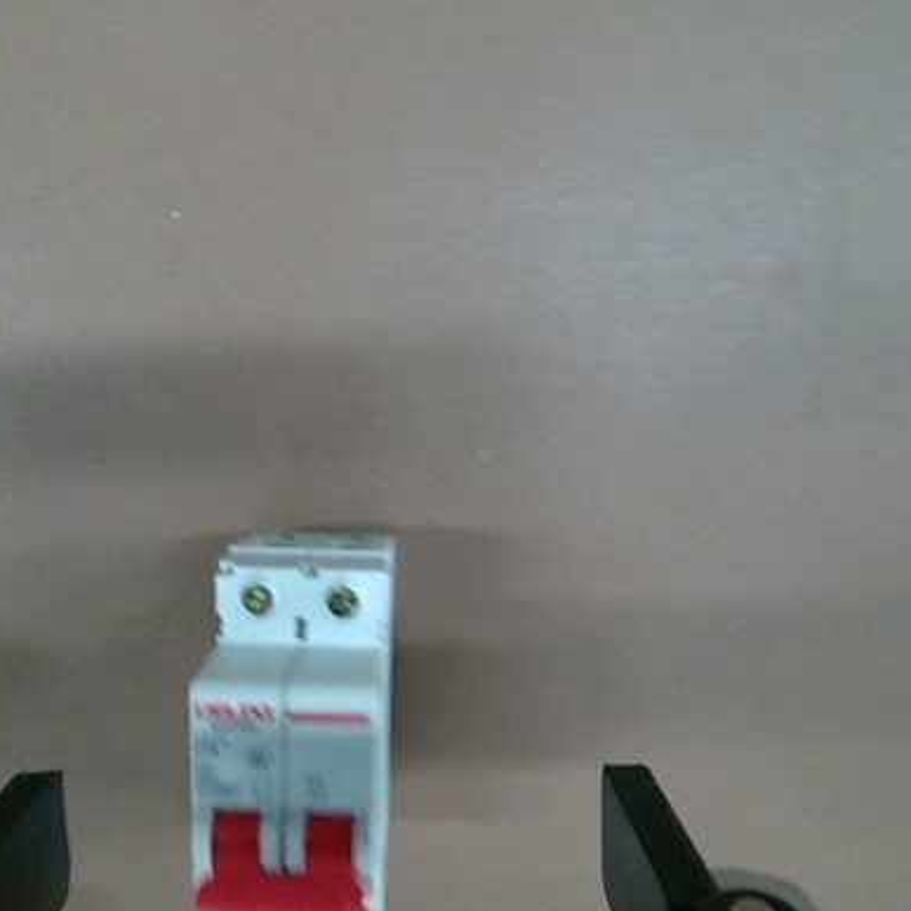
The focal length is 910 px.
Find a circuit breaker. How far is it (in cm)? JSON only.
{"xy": [293, 728], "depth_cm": 17.4}
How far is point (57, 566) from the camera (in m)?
0.234
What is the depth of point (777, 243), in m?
0.216
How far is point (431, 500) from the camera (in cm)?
22.8
